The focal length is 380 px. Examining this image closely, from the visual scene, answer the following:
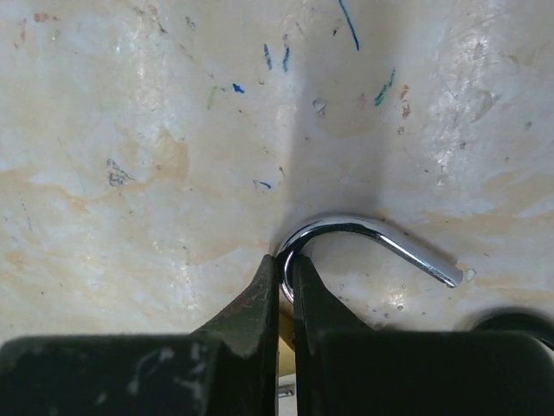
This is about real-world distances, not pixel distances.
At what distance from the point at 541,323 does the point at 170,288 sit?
0.519 ft

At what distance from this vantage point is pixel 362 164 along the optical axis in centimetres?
12.1

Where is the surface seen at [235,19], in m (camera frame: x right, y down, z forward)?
(-0.011, -0.053, 0.106)

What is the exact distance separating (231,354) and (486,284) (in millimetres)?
130

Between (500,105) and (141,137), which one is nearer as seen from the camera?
(500,105)

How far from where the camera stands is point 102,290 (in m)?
0.190

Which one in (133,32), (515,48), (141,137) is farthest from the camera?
(141,137)

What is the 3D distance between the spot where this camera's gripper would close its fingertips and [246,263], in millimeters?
21

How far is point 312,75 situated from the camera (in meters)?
0.109

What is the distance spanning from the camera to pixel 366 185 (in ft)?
0.410

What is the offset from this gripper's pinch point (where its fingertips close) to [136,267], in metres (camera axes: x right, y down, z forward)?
(-0.070, 0.005, 0.025)

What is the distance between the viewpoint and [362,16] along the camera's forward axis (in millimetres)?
98

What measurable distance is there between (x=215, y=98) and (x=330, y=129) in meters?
0.038

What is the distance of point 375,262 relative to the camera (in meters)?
0.142

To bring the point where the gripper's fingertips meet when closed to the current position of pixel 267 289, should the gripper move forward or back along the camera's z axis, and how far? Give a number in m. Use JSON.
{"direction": "back", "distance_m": 0.045}

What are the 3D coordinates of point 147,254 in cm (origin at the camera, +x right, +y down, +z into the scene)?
(-5.6, 2.0, 16.8)

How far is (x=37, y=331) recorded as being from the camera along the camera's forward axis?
0.226 m

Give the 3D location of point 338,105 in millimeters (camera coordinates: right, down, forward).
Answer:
(19, -31, 112)

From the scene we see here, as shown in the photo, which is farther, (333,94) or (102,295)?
(102,295)

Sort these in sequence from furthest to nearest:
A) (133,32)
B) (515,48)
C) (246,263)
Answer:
(246,263) → (133,32) → (515,48)

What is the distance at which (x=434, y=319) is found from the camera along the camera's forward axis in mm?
152

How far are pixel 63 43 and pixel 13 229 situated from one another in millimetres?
99

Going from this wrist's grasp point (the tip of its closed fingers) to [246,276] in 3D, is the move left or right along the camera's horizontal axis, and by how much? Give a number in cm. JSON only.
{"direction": "left", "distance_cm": 1.9}

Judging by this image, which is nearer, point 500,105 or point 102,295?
point 500,105

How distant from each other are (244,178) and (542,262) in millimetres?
110

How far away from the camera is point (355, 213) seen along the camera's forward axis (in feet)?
0.434
